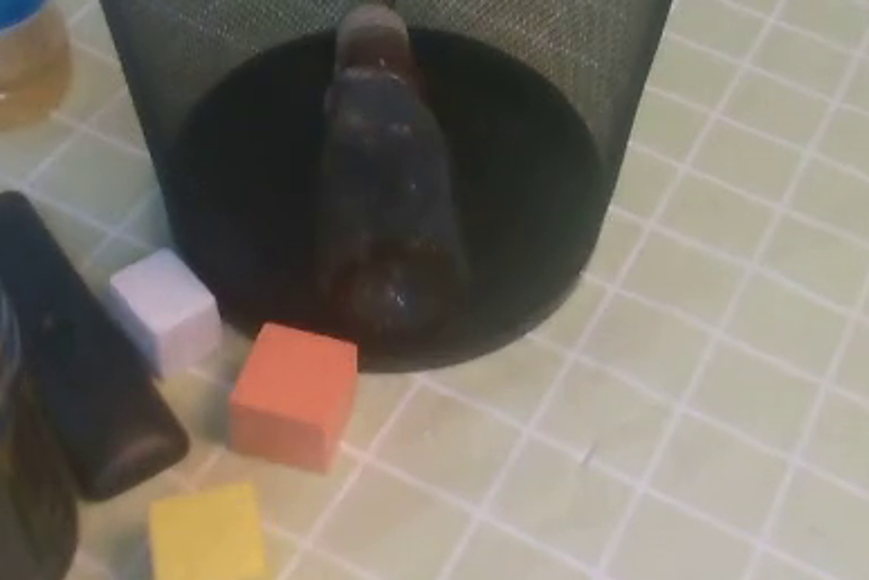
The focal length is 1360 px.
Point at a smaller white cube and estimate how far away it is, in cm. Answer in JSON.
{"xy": [162, 306], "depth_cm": 47.3}
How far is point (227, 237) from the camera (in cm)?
45.6
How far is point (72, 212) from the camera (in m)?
0.523
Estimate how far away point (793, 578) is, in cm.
47.2
